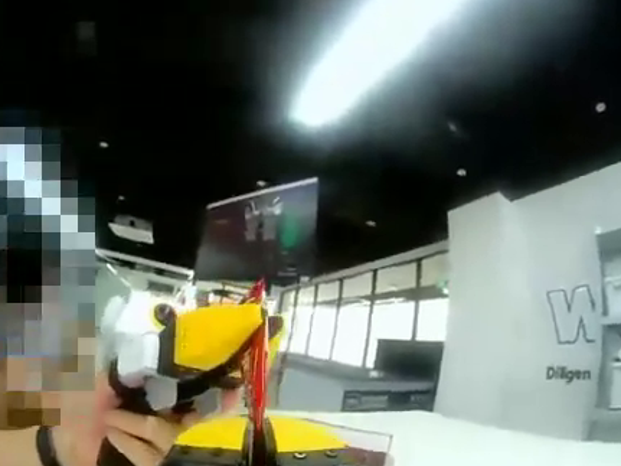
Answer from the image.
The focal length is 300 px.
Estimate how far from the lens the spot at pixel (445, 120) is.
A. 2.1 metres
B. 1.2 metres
A
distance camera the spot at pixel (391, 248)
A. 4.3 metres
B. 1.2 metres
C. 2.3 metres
A
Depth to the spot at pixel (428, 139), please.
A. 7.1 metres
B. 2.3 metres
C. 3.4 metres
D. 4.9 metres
B
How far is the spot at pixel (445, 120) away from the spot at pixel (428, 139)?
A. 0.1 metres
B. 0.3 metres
B
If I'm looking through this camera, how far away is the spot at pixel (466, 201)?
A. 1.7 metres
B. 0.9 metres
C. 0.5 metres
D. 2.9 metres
D
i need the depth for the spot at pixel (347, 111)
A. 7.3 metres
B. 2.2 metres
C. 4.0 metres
B
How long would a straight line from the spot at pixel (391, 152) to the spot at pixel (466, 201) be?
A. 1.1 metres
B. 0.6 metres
A
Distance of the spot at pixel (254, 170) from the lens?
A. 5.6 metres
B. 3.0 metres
B
